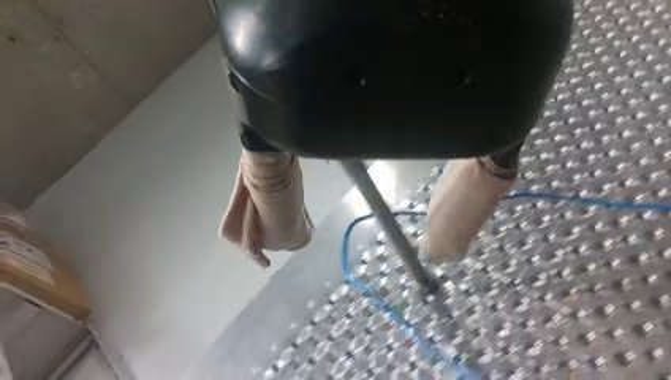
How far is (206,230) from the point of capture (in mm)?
1543

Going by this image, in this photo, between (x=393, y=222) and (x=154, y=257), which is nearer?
(x=393, y=222)

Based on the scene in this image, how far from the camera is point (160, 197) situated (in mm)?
1762

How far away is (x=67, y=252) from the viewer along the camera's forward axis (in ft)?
5.83

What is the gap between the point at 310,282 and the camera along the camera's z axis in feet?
1.21

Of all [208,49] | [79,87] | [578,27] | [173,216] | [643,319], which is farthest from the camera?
[208,49]

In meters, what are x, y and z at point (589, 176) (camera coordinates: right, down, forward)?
(0.170, -0.019, 0.330)

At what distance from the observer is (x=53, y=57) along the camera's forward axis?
6.684ft

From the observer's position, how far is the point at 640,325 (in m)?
0.26

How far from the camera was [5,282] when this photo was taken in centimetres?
124.8

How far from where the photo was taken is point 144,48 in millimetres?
2295

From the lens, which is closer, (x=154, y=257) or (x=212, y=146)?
(x=154, y=257)

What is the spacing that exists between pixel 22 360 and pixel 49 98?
1.22m

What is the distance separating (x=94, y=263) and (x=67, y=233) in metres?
0.29

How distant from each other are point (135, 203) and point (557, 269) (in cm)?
175.5

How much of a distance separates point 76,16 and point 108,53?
0.629ft

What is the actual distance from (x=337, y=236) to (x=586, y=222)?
178 mm

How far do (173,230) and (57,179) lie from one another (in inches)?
37.61

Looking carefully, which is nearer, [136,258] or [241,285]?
[241,285]

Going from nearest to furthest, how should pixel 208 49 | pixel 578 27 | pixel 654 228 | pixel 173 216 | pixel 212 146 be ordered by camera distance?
pixel 654 228 < pixel 578 27 < pixel 173 216 < pixel 212 146 < pixel 208 49

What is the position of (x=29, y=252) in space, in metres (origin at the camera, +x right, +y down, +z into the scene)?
(-0.969, 0.148, 1.500)

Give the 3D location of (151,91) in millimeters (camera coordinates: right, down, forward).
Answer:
(-936, -561, 2378)

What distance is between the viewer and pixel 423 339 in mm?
306
